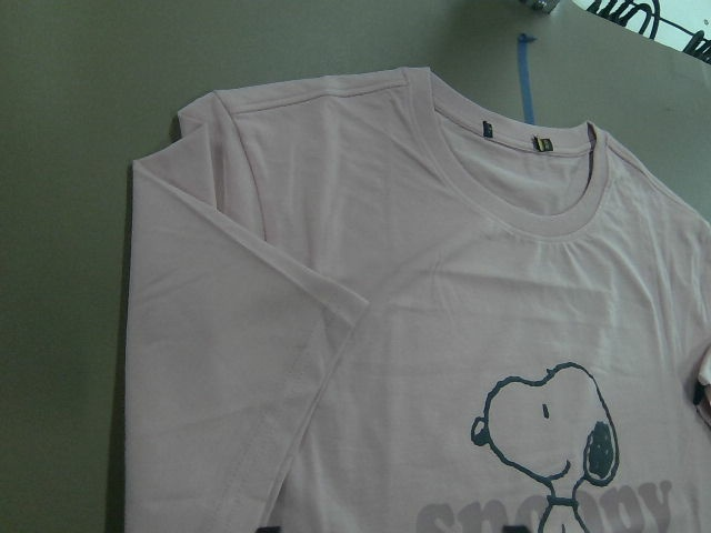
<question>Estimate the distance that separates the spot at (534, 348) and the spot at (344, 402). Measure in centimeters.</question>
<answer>about 14.3 cm</answer>
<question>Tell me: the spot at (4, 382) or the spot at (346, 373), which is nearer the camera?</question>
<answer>the spot at (4, 382)</answer>
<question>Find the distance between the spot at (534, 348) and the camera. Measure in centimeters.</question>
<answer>about 34.1 cm</answer>
